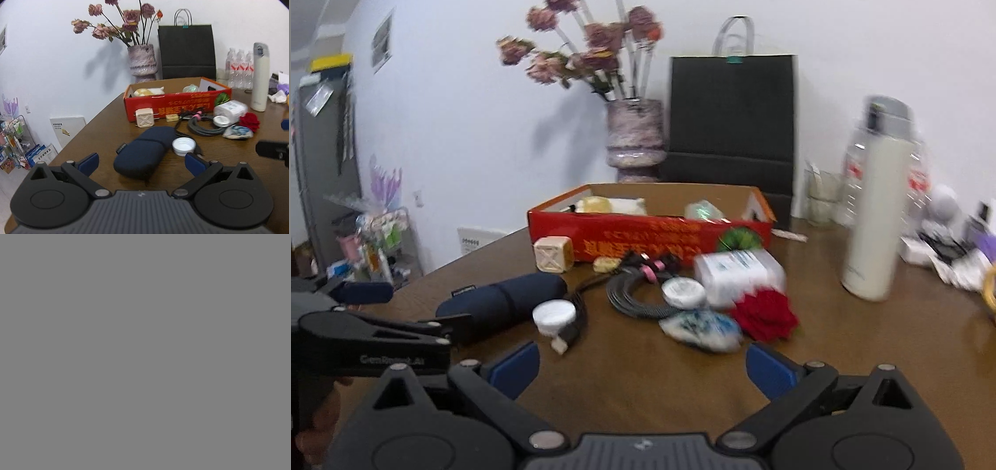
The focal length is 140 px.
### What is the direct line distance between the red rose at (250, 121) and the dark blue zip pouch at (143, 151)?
10.2 in

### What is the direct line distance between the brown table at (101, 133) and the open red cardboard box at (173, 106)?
8.0 in

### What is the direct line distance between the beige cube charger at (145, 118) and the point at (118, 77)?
19.4 in

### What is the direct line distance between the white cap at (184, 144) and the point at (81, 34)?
33.0 in

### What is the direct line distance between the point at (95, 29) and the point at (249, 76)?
30.5 in

